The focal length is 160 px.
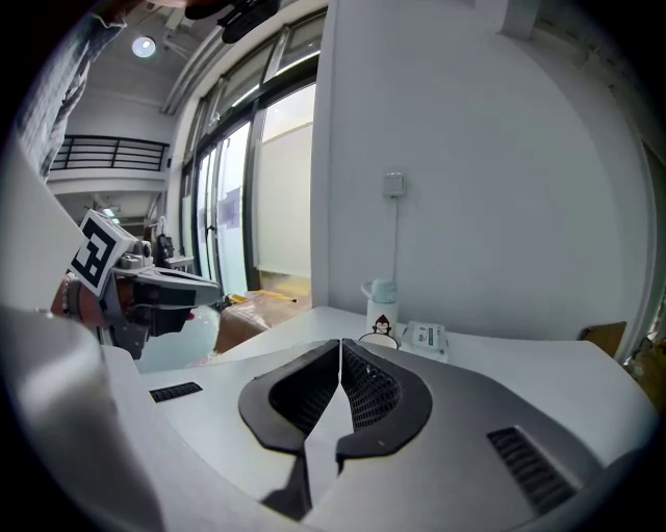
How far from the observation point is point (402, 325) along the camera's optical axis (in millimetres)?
497

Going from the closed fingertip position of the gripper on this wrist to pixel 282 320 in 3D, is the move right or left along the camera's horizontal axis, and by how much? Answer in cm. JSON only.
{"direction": "left", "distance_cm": 22.5}

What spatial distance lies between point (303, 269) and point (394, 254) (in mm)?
758

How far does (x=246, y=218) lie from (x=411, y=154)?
1381 millimetres

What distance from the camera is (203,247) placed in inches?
72.07

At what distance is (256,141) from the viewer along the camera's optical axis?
3.925 ft

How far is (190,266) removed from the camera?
6.615 feet

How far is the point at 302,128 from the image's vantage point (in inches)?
39.34

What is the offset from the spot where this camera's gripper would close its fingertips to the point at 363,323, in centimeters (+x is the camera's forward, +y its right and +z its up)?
(41.8, 9.6, -15.5)

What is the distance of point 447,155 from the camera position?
42.4 cm

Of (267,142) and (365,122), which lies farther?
(267,142)

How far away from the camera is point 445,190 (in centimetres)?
45.4

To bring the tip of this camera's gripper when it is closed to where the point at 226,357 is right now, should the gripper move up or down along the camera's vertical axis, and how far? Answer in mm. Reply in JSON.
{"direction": "down", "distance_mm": 192}

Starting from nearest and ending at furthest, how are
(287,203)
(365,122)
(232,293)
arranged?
(365,122)
(287,203)
(232,293)

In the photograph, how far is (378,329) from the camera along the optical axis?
1.242 ft

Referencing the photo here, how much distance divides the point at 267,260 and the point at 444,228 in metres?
1.319

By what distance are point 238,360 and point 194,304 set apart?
286 mm

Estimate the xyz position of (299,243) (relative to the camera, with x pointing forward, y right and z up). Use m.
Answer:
(1.137, -0.288, 0.152)

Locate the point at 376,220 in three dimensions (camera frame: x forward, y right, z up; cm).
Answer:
(58.2, 14.5, 16.6)

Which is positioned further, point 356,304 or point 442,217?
point 356,304

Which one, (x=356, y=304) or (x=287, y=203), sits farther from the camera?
(x=287, y=203)

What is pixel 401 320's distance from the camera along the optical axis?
0.583 metres

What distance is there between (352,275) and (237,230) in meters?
1.386

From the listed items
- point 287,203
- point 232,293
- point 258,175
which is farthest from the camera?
point 232,293

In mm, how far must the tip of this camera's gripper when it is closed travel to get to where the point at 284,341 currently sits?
389

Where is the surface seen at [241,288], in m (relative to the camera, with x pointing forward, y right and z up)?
(1.543, -1.044, -0.263)

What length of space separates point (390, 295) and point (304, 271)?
0.873m
